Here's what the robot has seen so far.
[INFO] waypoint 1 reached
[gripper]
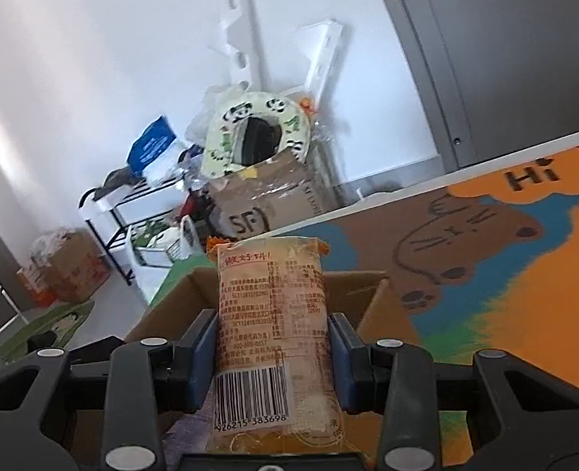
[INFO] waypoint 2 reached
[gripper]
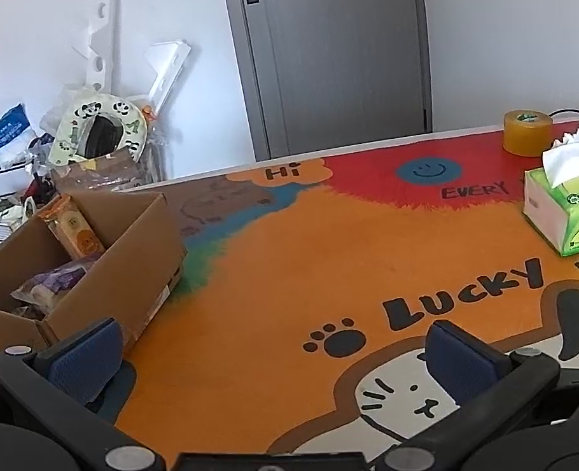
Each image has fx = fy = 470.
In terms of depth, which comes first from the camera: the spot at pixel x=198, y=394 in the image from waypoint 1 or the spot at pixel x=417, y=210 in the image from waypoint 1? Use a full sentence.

Between the spot at pixel x=198, y=394 in the image from waypoint 1 and the spot at pixel x=417, y=210 in the image from waypoint 1, the one more in the foreground is the spot at pixel x=198, y=394 in the image from waypoint 1.

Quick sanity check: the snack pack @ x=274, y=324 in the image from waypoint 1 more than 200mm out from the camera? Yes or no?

No

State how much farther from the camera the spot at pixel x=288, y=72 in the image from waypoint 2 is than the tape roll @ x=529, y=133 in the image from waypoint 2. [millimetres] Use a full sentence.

Seen from the camera, the spot at pixel x=288, y=72 in the image from waypoint 2 lies further off than the tape roll @ x=529, y=133 in the image from waypoint 2 by about 1393mm.

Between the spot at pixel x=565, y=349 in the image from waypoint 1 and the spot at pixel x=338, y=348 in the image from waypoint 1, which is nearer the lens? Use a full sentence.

From the camera's viewpoint, the closer of the spot at pixel x=338, y=348 in the image from waypoint 1 and the spot at pixel x=565, y=349 in the image from waypoint 1 is the spot at pixel x=338, y=348 in the image from waypoint 1.

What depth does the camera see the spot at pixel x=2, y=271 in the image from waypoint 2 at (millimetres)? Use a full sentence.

The distance between the camera and the spot at pixel x=2, y=271 in the image from waypoint 2 comes out to 434mm.

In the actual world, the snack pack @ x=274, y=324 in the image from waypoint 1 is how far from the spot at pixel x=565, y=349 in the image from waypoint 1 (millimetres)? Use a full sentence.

The direct distance between the snack pack @ x=274, y=324 in the image from waypoint 1 and the spot at pixel x=565, y=349 in the image from waypoint 1 works out to 223mm.

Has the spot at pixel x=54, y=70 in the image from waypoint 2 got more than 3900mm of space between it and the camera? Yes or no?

No

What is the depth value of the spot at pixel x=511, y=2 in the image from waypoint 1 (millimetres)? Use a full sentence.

The distance between the lens and the spot at pixel x=511, y=2 in the image from waypoint 1 is 1513mm.

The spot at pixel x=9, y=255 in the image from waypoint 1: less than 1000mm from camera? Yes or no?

No

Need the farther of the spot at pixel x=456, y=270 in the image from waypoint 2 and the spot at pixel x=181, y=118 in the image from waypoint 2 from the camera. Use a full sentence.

Checking the spot at pixel x=456, y=270 in the image from waypoint 2 against the spot at pixel x=181, y=118 in the image from waypoint 2, the farther from the camera turns out to be the spot at pixel x=181, y=118 in the image from waypoint 2.

